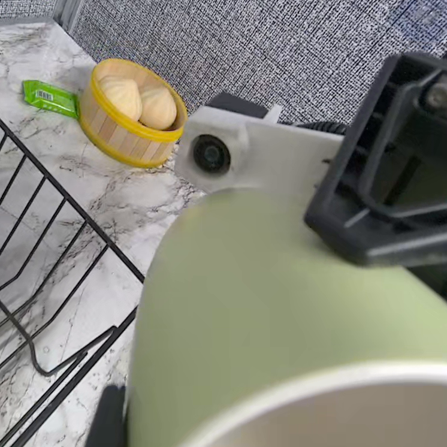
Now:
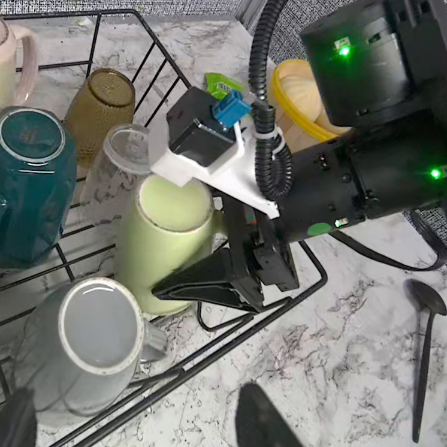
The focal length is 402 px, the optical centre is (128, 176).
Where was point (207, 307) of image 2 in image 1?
[42, 348]
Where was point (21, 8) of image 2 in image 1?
out of view
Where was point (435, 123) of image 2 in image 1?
moved
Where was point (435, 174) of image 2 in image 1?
moved
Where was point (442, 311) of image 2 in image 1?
hidden
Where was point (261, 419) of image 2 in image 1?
on the gripper
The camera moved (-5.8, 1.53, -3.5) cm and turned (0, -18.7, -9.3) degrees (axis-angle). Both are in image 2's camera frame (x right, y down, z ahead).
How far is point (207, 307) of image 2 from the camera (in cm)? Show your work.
Same point in image 1: (42, 348)
Lens distortion: small, but non-square pixels can throw off triangulation
Estimated depth ≈ 40.0 cm
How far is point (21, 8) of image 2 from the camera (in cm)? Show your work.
Same point in image 1: out of view, so can't triangulate
Estimated depth ≈ 57.7 cm
